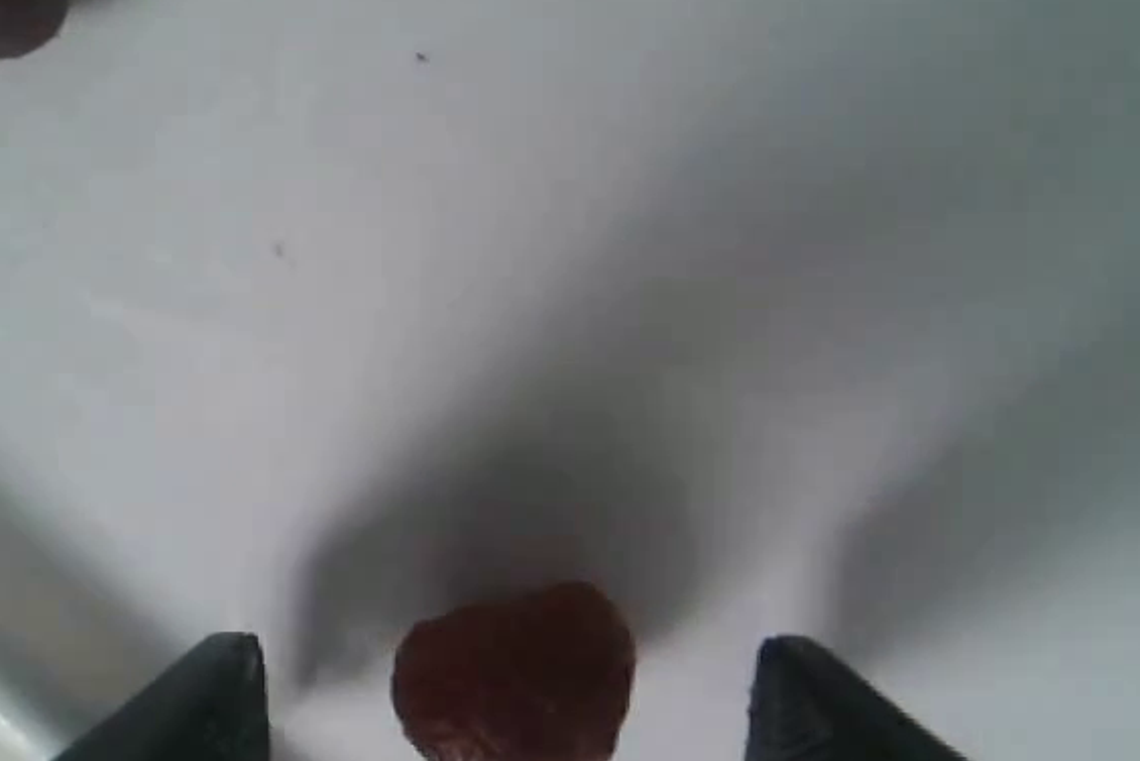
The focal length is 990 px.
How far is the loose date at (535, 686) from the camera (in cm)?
11.9
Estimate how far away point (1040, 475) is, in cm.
13.3
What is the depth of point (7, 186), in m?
0.120
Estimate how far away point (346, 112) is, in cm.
11.9
